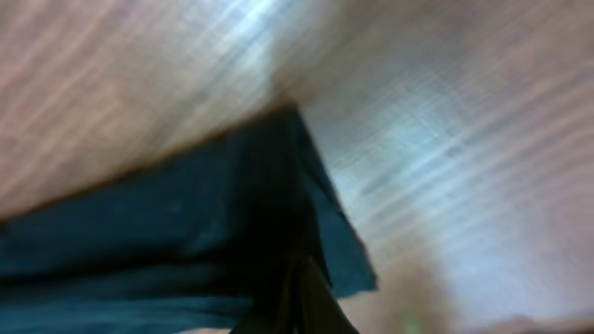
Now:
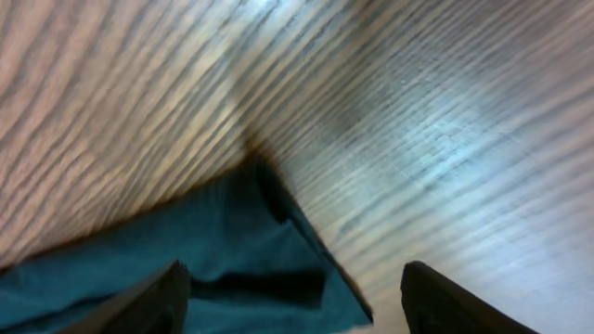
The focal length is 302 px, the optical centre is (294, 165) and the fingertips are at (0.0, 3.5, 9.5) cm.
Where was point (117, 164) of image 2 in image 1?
[145, 108]
